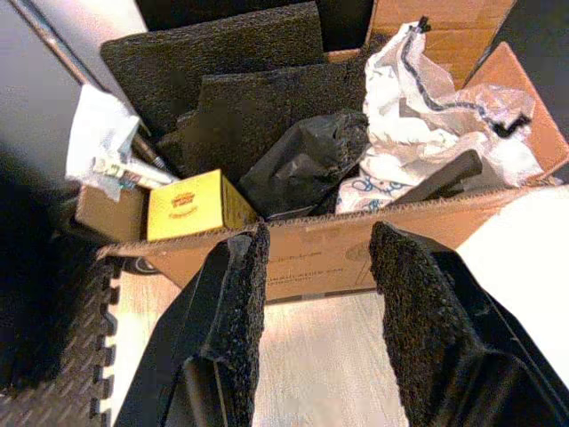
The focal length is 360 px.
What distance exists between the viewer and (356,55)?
40.7 centimetres

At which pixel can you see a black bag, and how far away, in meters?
[302, 164], 0.470 meters

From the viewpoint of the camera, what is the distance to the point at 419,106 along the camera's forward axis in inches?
13.86

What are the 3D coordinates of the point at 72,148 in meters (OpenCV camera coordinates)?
(-0.221, -0.065, 0.374)

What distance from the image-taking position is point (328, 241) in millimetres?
380

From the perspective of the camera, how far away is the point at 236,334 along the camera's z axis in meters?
0.07

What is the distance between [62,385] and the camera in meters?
0.65

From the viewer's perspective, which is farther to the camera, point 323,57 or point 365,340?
point 365,340

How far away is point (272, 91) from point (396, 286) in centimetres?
34.7

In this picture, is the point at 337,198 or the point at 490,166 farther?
the point at 337,198

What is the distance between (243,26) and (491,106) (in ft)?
0.82

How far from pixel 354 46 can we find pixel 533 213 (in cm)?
53.5

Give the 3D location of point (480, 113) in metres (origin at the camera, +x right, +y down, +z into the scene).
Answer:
(0.166, -0.082, 0.304)

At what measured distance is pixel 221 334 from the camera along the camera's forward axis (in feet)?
0.21

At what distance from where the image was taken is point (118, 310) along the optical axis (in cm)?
71.4

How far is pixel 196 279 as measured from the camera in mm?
78

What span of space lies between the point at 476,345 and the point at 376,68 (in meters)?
0.36

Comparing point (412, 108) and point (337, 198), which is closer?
point (412, 108)
